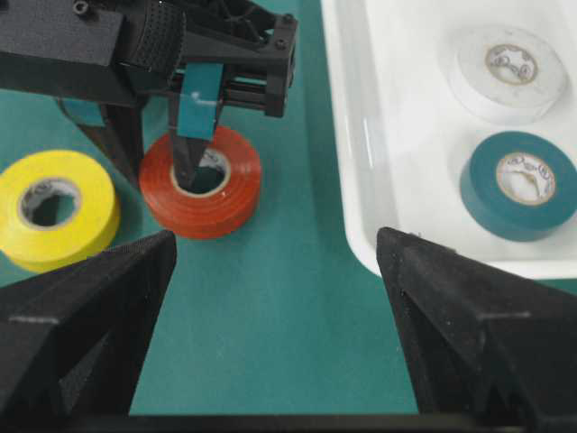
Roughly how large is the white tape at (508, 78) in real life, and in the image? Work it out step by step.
Actual size: about 7.5 cm
Edges: (454, 59), (561, 93)
Size in pixels = sqrt((561 - 454)^2 + (93 - 59)^2) = 112 px
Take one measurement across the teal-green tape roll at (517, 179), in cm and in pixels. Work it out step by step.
Actual size: about 6.7 cm
Edges: (472, 155), (568, 219)
Size in pixels = sqrt((568 - 472)^2 + (219 - 155)^2) = 115 px
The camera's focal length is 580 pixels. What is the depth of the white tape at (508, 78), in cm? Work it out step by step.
Distance = focal length * actual size / size in pixels = 580 * 7.5 / 112 = 38.8 cm
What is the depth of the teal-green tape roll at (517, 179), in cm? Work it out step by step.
Distance = focal length * actual size / size in pixels = 580 * 6.7 / 115 = 33.8 cm
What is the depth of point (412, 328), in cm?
12.8
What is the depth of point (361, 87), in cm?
40.5
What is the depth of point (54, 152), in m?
0.349
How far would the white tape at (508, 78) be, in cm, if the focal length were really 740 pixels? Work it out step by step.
Distance = focal length * actual size / size in pixels = 740 * 7.5 / 112 = 49.6 cm
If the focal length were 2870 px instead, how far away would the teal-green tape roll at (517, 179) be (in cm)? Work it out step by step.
Distance = focal length * actual size / size in pixels = 2870 * 6.7 / 115 = 167.2 cm
